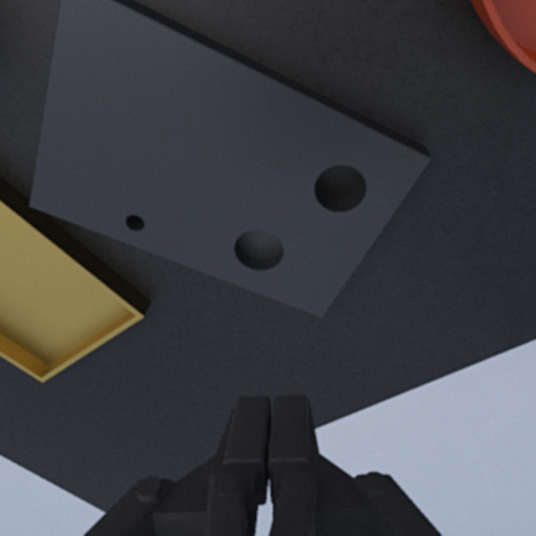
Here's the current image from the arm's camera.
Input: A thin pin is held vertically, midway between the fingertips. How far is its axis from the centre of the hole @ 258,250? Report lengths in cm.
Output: 2.1 centimetres
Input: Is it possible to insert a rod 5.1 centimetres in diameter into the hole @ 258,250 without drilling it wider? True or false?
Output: False
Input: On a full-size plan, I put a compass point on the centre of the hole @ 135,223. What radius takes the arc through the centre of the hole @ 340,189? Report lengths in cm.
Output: 9.3 centimetres
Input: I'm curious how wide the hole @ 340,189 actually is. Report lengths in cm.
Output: 2.2 centimetres
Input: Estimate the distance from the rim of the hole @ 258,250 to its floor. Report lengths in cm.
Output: 0.9 centimetres
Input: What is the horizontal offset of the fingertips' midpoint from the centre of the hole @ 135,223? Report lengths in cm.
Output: 7.1 centimetres
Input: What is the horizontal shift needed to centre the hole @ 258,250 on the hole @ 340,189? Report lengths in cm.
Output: 4.8 centimetres
